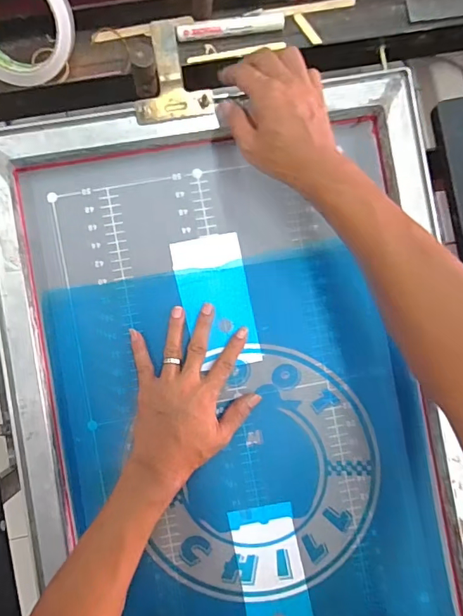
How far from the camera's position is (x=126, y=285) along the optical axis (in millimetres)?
484

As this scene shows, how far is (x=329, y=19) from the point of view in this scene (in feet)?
1.767

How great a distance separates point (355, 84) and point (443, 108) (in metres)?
0.107

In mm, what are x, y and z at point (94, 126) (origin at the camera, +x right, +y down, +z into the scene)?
(-144, -187, 474)

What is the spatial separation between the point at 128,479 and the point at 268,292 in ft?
0.797

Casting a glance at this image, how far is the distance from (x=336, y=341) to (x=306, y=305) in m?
0.051

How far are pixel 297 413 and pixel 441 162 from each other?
1.101 ft

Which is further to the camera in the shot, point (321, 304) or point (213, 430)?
point (321, 304)

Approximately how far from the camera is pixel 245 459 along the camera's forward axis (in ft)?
1.560

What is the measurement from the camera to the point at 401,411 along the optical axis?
48.9 centimetres

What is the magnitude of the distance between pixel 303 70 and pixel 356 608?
0.547 metres

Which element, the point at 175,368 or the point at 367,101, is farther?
the point at 367,101

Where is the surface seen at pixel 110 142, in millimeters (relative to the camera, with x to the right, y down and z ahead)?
(-128, -173, 481)

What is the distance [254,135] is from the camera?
1.350ft

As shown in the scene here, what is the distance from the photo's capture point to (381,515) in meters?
0.482

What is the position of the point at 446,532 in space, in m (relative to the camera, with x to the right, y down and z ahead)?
(0.234, 0.246, 0.482)

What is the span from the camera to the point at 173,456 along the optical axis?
1.370ft

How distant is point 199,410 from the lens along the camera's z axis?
0.439 metres

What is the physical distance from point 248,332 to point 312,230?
132 millimetres

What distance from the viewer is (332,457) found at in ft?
1.593
